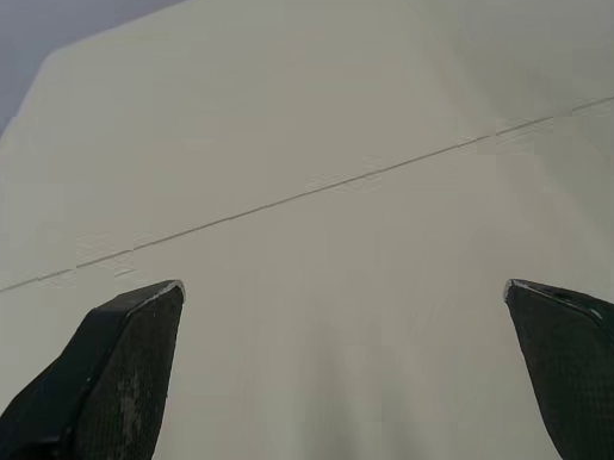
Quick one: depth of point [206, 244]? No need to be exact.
25 centimetres
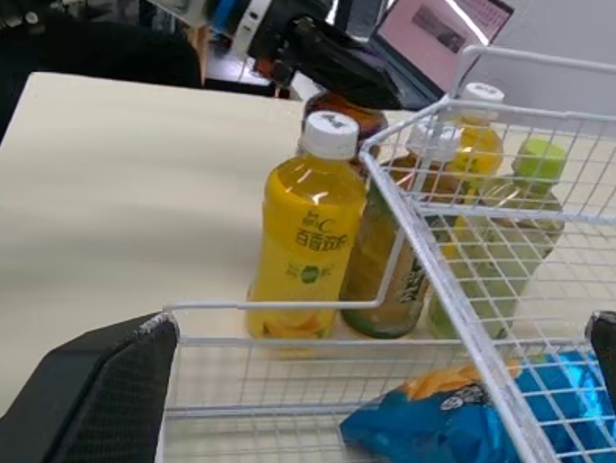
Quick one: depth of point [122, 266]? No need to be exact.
43 centimetres
